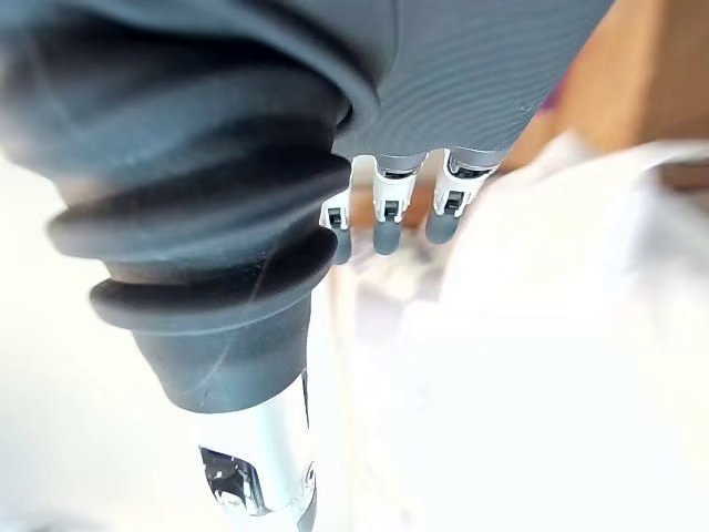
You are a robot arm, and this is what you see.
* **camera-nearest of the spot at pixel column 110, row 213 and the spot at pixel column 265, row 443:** The spot at pixel column 110, row 213.
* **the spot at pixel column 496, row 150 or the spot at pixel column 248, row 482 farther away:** The spot at pixel column 496, row 150.
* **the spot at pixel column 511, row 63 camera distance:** 7 cm.
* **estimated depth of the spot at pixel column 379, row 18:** 5 cm.
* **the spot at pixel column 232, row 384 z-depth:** 7 cm.
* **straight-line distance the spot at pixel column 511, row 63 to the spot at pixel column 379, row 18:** 3 cm.
